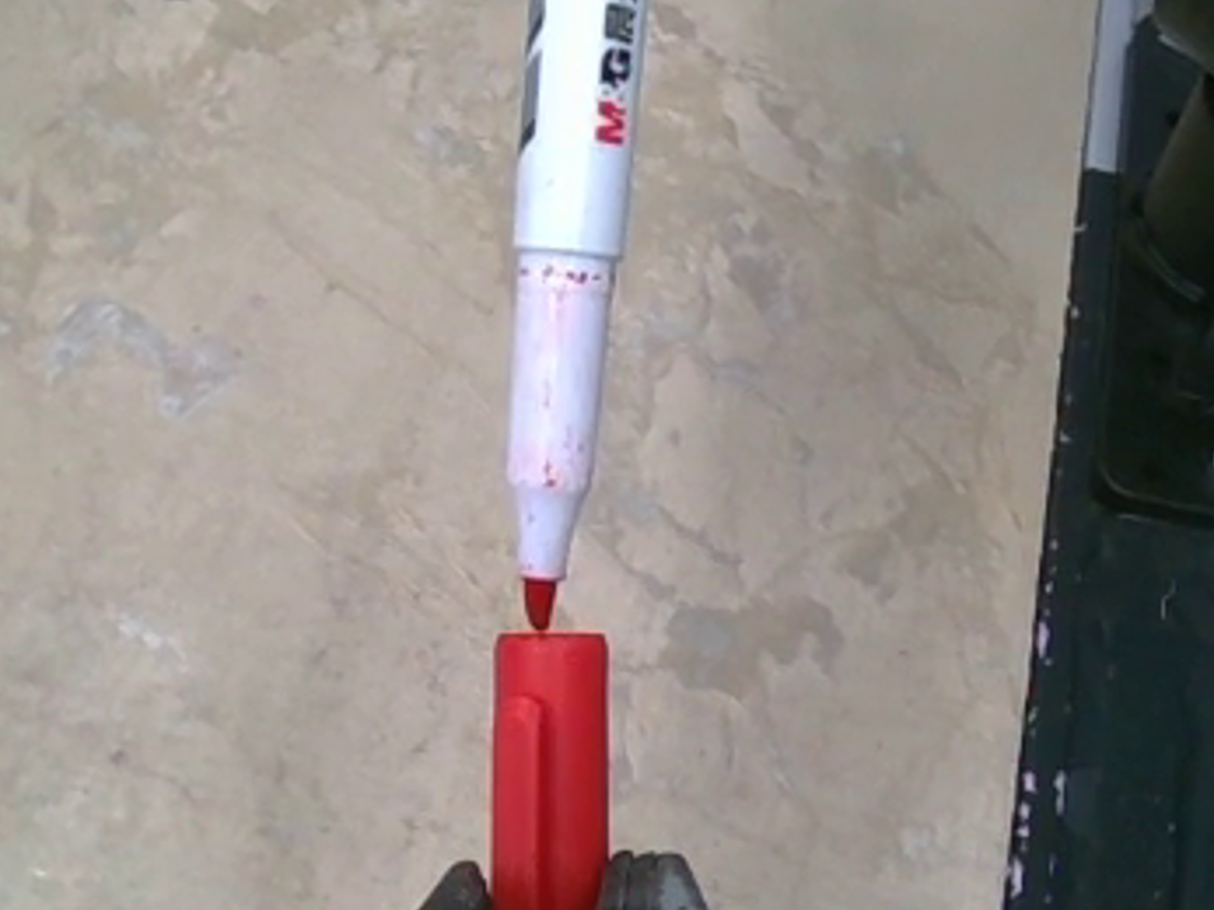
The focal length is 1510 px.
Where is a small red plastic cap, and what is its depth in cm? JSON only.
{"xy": [554, 666], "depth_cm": 13.9}
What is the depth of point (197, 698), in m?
0.384
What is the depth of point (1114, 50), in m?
0.513
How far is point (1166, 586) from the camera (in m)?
0.414
